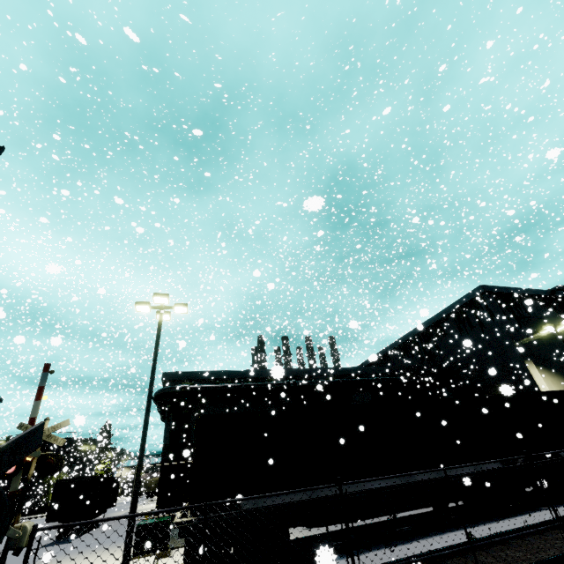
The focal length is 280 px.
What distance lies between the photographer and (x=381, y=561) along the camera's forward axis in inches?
305

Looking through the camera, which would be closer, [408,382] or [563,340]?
[563,340]

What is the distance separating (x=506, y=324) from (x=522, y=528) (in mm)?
24241

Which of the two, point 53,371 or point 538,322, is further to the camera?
point 538,322

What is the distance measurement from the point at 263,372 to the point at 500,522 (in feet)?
67.0

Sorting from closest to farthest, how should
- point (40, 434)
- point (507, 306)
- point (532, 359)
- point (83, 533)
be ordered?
point (40, 434) < point (83, 533) < point (532, 359) < point (507, 306)

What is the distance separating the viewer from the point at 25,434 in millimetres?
1579

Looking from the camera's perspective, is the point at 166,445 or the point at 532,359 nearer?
the point at 166,445

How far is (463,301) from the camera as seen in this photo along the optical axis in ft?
99.8

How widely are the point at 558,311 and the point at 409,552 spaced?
35553 millimetres

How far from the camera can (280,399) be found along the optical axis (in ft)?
89.4

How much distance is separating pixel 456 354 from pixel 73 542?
119ft

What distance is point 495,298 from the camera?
29578 mm

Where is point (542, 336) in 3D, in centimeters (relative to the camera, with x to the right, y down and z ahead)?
(2633, 548, 2852)

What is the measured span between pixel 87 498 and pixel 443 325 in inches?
1473

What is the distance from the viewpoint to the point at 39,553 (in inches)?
639

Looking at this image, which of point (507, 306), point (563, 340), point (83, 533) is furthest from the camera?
point (507, 306)

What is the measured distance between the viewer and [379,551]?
27.3 feet

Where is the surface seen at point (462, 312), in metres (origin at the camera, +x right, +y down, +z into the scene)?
(20.20, 3.41, 31.61)

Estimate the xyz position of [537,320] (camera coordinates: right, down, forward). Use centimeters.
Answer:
(2689, 404, 2972)

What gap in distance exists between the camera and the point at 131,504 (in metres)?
9.91

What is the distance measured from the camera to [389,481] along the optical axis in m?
9.58

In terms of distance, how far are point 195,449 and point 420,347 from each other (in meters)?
34.8
